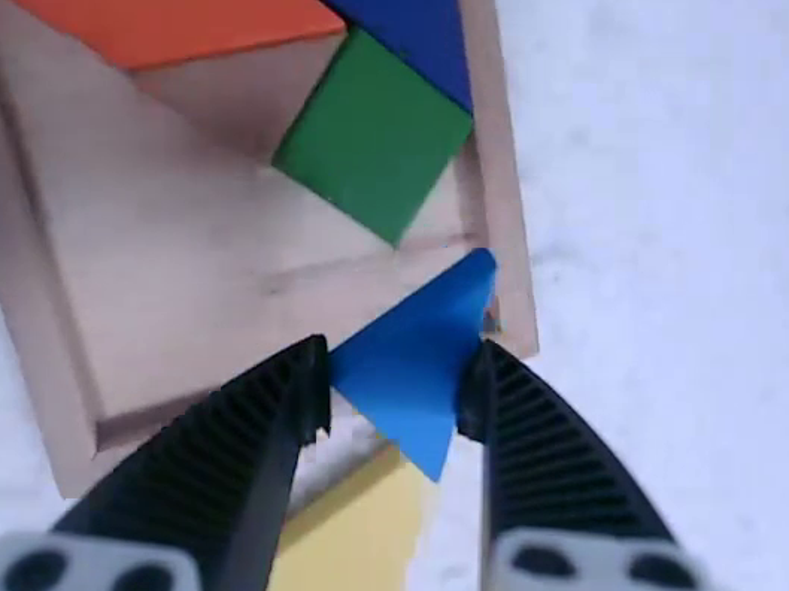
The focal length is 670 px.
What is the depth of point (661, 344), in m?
0.20
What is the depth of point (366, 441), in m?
0.18
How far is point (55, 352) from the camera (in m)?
0.14
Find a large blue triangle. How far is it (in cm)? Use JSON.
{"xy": [400, 367], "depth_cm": 12.4}
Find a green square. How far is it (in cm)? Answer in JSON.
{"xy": [376, 135], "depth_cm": 15.2}
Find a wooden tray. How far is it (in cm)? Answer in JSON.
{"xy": [111, 367], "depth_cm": 15.3}
